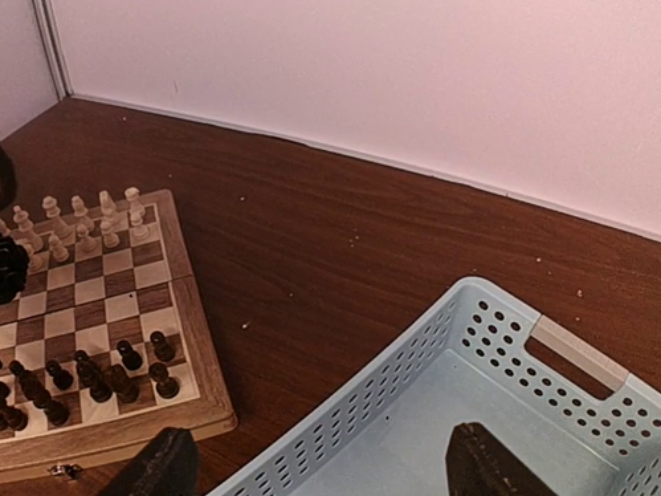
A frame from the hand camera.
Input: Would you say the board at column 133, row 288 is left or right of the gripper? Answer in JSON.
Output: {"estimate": "left"}
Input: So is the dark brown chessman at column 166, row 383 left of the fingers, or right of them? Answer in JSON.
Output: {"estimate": "left"}
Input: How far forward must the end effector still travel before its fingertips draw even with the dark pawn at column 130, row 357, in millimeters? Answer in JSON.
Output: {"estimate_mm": 181}
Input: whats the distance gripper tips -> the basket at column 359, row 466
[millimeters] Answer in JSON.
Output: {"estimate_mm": 232}
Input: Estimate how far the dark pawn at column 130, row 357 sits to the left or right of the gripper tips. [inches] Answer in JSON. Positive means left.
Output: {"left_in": 5.7}
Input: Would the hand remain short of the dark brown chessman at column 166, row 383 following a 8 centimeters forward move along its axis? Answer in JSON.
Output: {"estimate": true}
